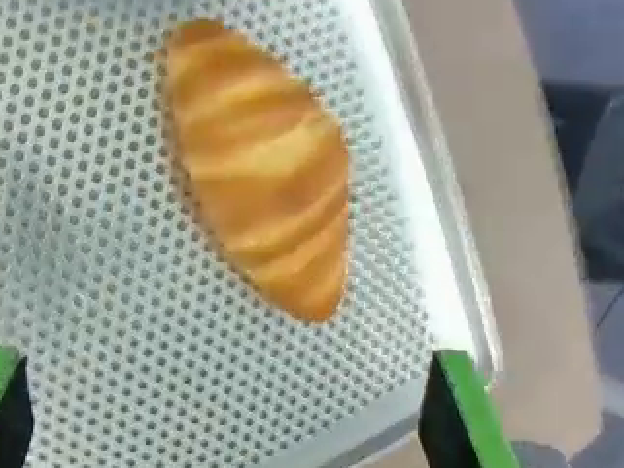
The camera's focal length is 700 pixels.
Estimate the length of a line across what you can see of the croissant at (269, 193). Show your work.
Real span ≈ 13.1 cm
Endpoints: (232, 30), (299, 319)
Apparent span = sqrt((299 - 232)^2 + (319 - 30)^2) = 297 px
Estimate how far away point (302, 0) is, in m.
0.330
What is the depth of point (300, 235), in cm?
28.8
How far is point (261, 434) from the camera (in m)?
0.332
